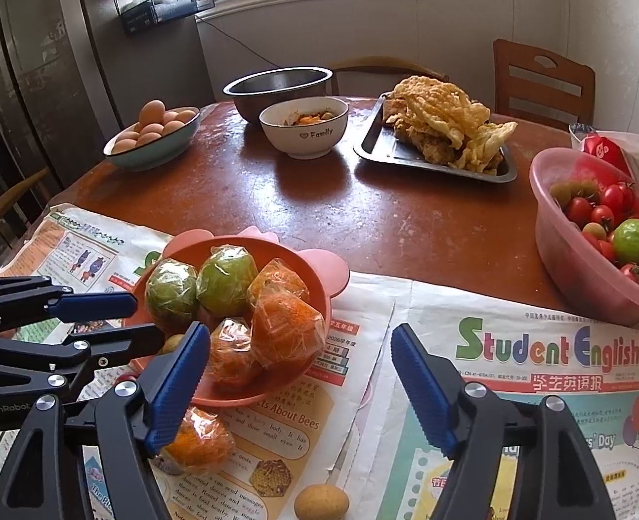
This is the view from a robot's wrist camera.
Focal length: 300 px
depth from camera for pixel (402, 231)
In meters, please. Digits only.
0.265
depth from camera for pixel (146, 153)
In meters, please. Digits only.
0.372
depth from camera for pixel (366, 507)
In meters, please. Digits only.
0.121
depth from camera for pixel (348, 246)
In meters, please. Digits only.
0.258
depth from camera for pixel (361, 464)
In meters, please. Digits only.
0.139
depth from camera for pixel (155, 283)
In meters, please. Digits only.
0.189
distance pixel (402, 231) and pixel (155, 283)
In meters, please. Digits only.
0.207
